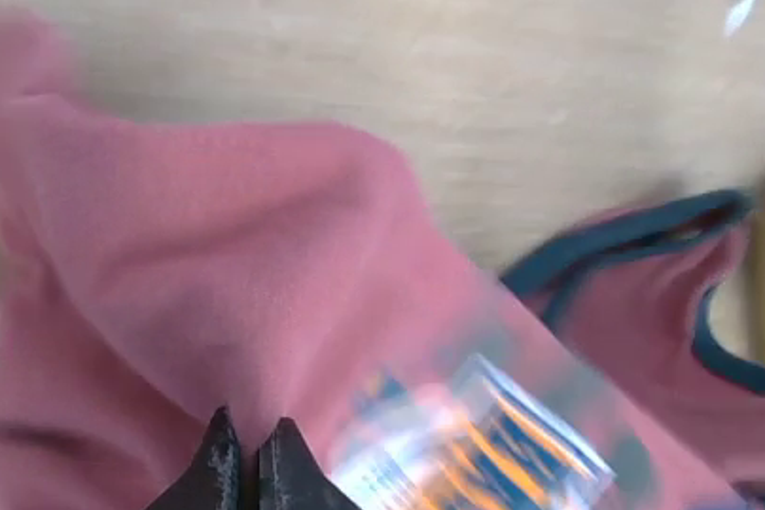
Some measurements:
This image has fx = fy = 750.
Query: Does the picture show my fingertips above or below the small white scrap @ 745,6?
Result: below
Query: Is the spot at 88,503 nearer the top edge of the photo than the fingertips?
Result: no
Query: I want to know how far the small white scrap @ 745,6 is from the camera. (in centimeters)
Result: 39.7 cm
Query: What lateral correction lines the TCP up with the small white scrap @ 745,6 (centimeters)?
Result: right by 26.1 cm
